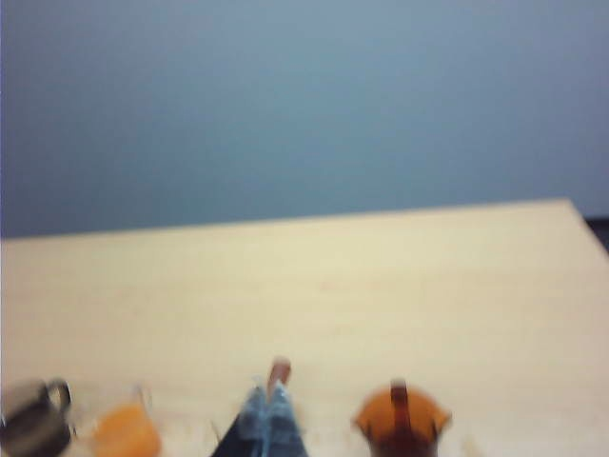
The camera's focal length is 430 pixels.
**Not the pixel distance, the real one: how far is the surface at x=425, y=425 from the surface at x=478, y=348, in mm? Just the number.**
146

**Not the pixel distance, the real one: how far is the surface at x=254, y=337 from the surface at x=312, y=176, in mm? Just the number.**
582

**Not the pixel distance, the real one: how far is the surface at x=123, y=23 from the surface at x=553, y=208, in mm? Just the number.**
862

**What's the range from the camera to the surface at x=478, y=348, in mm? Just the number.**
433

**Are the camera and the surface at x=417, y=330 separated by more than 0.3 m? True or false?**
true

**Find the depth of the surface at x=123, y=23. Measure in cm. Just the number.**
87.8

